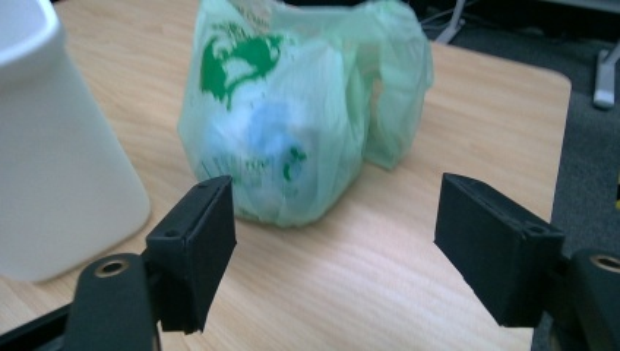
Question: What's the z-distance of the green plastic bag located at x=293, y=116 from the camera in inches? Roughly is fine. Just the number.
Answer: 8

Question: Is point x=234, y=78 or point x=617, y=173 the nearer one?
Answer: point x=234, y=78

Question: How far back from the lens is point x=448, y=266 in inches? Roughly is fine. Just the number.
Answer: 9

Question: How far is point x=471, y=129 away from the green plastic bag located at x=293, y=116 in inches? Roughly is fine. Just the number.
Answer: 9

